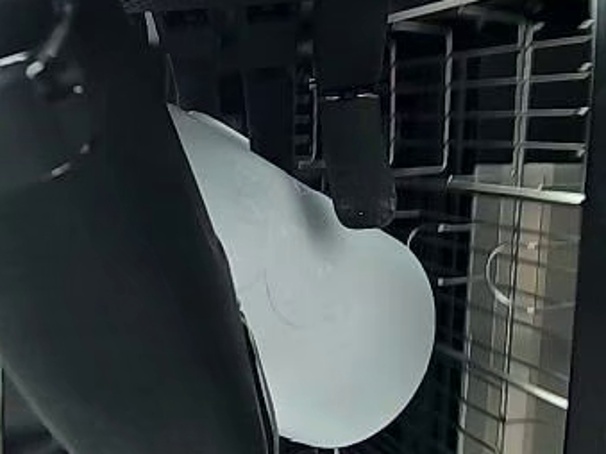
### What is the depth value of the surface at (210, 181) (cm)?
13.0 cm

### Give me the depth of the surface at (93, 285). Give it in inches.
2.6 in

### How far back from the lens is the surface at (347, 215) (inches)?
5.9 in

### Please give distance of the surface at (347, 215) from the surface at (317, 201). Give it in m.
0.009 m

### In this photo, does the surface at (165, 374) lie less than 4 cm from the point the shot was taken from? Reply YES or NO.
NO

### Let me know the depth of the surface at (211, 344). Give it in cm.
7.9 cm

